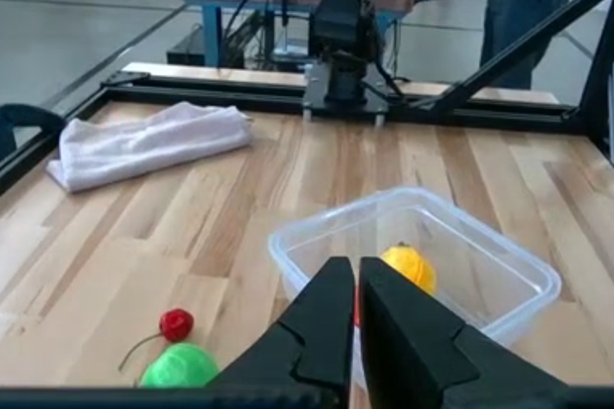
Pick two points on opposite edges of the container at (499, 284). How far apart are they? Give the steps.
Real size ≈ 21.3 cm
Edge pixels: (283, 227), (560, 288)
Apparent size = √((560 − 283)² + (288 − 227)²) = 284 px
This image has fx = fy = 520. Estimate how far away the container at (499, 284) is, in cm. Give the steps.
Distance = focal length × real size / apparent size = 520 × 21.3 / 284 = 39.0 cm
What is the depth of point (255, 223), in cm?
54.3
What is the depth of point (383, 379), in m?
0.083
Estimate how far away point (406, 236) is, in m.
0.501
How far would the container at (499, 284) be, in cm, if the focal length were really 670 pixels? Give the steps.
Distance = focal length × real size / apparent size = 670 × 21.3 / 284 = 50.2 cm
